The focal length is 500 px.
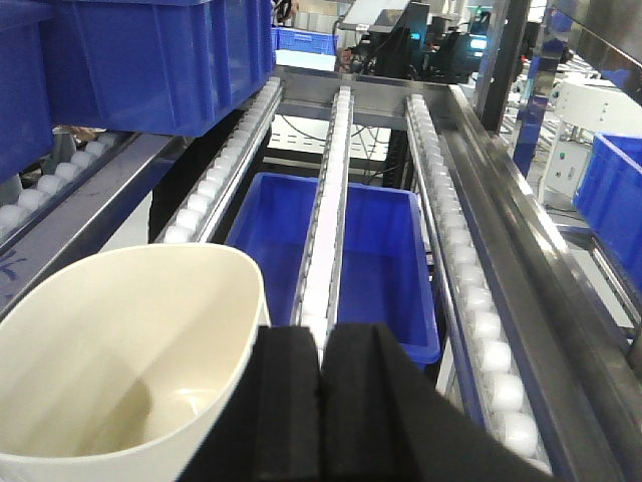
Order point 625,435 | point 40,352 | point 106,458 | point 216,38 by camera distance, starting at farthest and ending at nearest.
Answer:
point 216,38
point 625,435
point 40,352
point 106,458

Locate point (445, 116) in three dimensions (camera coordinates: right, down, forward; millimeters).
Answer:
(251, -216, 999)

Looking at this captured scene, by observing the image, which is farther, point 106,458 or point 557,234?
point 557,234

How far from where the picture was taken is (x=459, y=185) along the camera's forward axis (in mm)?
718

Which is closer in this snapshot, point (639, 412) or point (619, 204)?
point (639, 412)

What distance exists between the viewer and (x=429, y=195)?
0.67 m

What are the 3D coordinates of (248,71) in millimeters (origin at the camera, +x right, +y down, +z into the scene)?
(-116, -246, 803)

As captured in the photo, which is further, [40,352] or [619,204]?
[619,204]

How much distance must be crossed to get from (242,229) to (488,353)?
58.6 cm

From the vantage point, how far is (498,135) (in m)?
0.90

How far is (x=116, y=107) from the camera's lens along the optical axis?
2.043ft

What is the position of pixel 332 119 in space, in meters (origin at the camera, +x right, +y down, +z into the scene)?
(0.022, -0.195, 0.923)

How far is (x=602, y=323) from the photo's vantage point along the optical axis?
1.389 feet

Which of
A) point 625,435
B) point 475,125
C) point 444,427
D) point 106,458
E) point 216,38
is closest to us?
point 444,427

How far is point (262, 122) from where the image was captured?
87.9cm

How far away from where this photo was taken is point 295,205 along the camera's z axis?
1080 mm

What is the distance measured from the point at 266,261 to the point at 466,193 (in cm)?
47.5

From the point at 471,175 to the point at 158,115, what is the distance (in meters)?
0.45

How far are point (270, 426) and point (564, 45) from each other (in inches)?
38.43

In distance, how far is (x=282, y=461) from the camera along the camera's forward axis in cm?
7.1

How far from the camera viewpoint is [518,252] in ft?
1.83

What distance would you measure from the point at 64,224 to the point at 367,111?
0.74 meters

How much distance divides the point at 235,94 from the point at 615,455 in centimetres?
62.4
